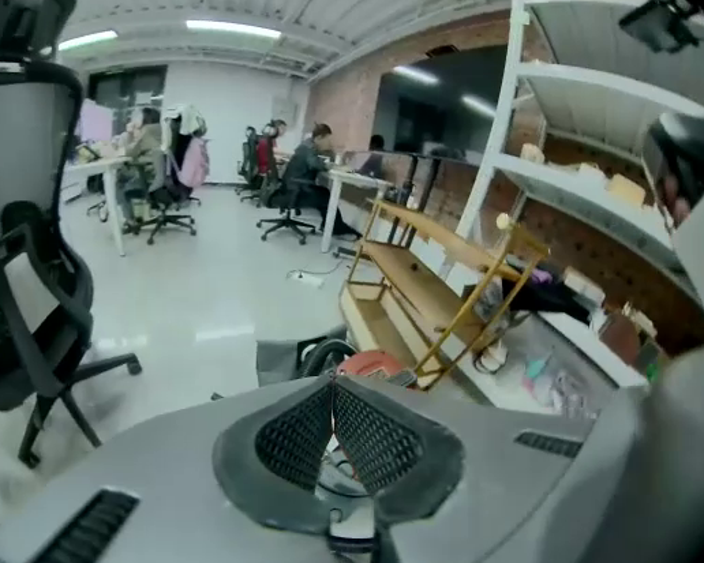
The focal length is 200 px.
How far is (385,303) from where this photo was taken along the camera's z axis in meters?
1.36

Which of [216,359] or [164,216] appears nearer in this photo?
[216,359]

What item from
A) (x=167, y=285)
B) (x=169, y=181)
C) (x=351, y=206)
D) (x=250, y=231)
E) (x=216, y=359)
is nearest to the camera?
(x=216, y=359)

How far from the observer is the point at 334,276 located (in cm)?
169.5

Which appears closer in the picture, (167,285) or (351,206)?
(167,285)

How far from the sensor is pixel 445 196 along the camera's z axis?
161.0cm

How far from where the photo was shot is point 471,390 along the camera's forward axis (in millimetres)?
979

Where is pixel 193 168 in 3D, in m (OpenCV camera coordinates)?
(-1.403, -1.021, 1.384)

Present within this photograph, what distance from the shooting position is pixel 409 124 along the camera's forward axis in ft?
4.22

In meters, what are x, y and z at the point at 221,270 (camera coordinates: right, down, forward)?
(-0.984, -0.080, 1.380)

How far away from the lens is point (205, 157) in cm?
145.0

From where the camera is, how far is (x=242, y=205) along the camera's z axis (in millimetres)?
2929

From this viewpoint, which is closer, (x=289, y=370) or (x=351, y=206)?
(x=289, y=370)

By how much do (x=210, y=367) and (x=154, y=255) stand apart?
1298mm

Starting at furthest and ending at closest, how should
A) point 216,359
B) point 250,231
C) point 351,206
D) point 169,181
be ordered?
point 351,206 → point 250,231 → point 169,181 → point 216,359

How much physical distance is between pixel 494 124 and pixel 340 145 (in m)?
2.75

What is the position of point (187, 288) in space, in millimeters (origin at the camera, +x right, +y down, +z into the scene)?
(-1081, 51, 1119)

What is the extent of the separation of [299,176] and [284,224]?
581 mm

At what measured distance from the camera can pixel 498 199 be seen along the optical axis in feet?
4.08

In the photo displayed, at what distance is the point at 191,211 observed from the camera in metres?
2.26

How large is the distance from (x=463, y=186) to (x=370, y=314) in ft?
4.07

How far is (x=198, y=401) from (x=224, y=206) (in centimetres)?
298.0

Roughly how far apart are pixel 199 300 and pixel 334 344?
106.2cm
